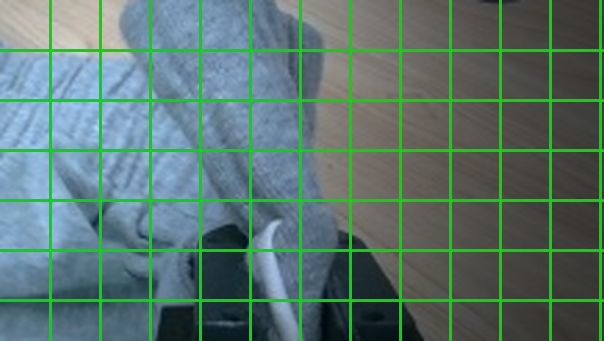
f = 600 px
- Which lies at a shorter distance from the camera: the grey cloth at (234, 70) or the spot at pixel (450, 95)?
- The grey cloth at (234, 70) is closest.
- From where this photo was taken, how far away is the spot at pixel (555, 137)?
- 25.8 cm or so.
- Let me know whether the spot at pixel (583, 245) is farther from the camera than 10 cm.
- Yes
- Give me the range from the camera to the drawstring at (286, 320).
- Somewhere near 8.4 cm.
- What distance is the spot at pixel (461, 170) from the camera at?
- 24.3 cm, roughly.
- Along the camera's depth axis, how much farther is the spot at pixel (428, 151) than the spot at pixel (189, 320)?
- Roughly 16.1 cm.
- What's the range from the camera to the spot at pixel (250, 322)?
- 7.7 cm from the camera.
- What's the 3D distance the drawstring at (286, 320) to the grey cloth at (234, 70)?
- About 4.2 cm, straight-line.
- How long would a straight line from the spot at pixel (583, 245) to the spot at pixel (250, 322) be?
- Best guess: 18.8 cm.
